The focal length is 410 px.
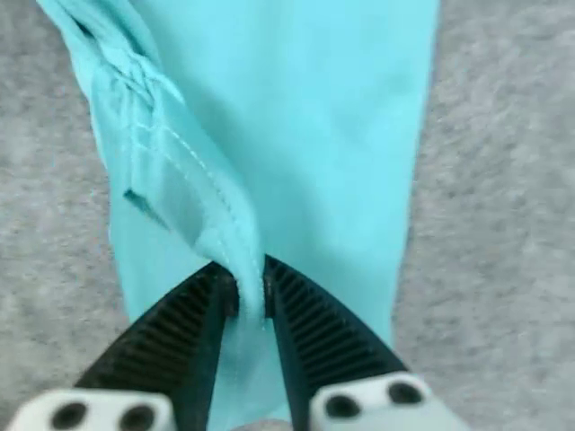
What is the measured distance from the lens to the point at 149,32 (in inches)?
5.01

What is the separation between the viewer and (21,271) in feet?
0.577

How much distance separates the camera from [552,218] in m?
0.168

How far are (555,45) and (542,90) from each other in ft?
0.049

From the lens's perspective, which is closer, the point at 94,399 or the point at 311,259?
the point at 94,399

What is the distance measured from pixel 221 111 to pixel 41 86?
62mm

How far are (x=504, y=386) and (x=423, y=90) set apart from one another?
0.553 feet

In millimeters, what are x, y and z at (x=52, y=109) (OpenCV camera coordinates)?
(-80, -35, 143)

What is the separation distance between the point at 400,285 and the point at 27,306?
6.60 inches

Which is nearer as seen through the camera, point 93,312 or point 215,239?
point 215,239

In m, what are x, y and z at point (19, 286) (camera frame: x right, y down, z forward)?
(-0.115, 0.034, 0.180)

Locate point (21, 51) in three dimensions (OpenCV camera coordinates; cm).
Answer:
(-8.6, -5.2, 13.4)

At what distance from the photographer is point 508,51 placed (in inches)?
5.42

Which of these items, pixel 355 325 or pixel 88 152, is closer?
pixel 355 325

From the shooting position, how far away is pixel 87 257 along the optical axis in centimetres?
17.2

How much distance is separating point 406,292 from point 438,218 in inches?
1.53

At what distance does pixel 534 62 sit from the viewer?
0.457ft

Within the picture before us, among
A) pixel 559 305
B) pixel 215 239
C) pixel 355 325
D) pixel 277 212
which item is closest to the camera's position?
pixel 355 325

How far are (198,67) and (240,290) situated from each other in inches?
2.89

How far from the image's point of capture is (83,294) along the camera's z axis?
181mm

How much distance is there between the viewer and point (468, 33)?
13.5 centimetres

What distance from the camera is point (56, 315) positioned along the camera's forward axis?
18.7 centimetres

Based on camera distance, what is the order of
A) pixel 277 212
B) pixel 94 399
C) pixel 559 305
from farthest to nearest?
pixel 559 305 → pixel 277 212 → pixel 94 399
